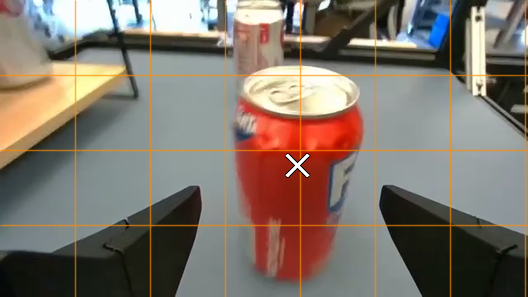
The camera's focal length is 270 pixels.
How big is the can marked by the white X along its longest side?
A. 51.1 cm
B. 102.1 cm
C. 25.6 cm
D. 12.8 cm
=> D.
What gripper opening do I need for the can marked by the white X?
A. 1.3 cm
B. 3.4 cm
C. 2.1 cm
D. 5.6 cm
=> D.
